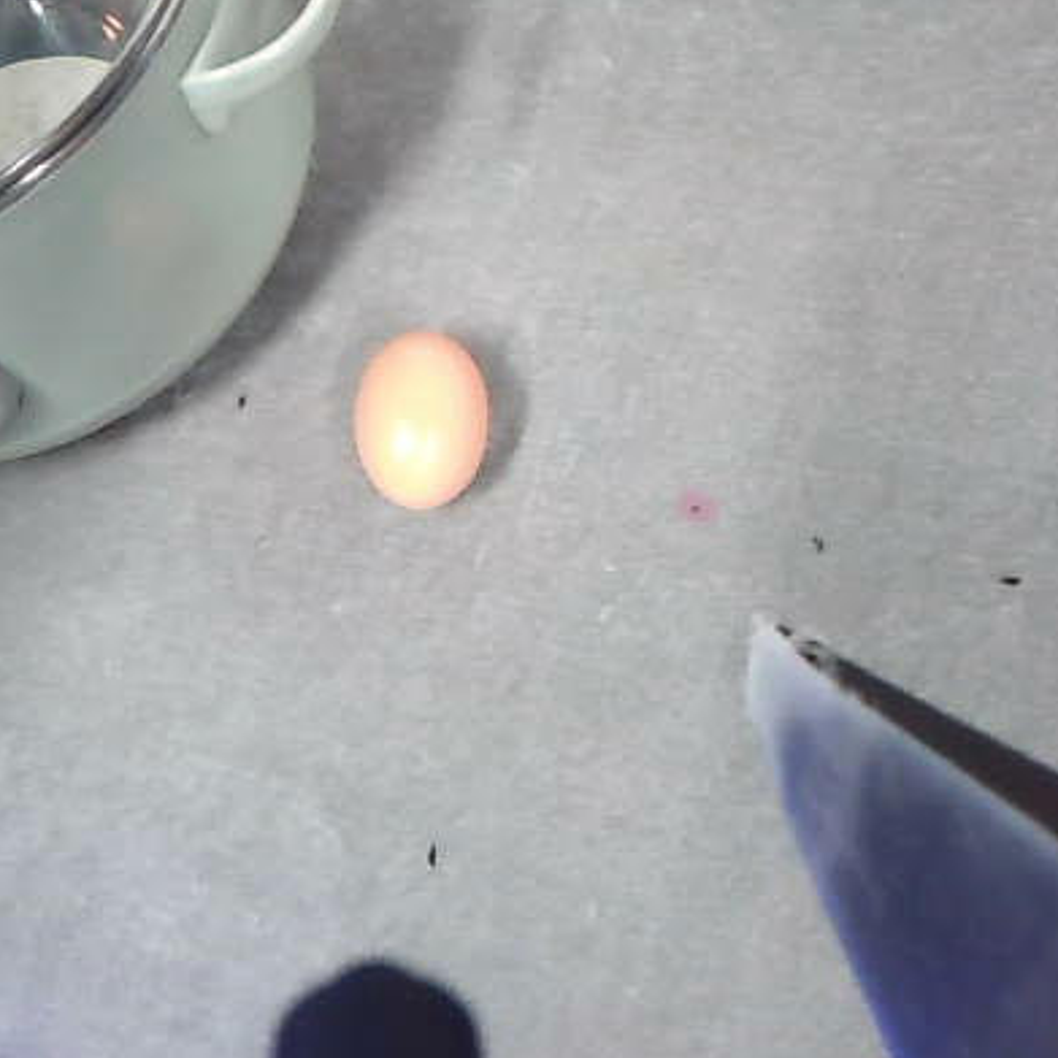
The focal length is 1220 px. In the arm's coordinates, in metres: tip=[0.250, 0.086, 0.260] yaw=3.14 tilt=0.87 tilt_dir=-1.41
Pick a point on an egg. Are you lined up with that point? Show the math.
Egg: pixel (420, 423)
Going straight down, the gripper lands at: (513, 898)
Error right in the image ≈ -0.018 m
Error up in the image ≈ 0.131 m
Image right, in the arm's axes = (cos(yaw), sin(yaw)) = (cos(3.14), sin(3.14)) = (-1.000, 0.002)
Image up, in the arm's axes = (-sin(yaw), cos(yaw)) = (-0.002, -1.000)
Move = error right × image right + error up × image up = -0.018 × (-1.000, 0.002) + 0.131 × (-0.002, -1.000) = (0.018, -0.131) m
New position = tip + move = (0.250, 0.086) + (0.018, -0.131) = (0.268, -0.045) m
Distance to move = √(0.018² + (-0.131)²) = 0.132 m
Lined up (within 0.02 m)? 0.132 ≥ 0.02, so no
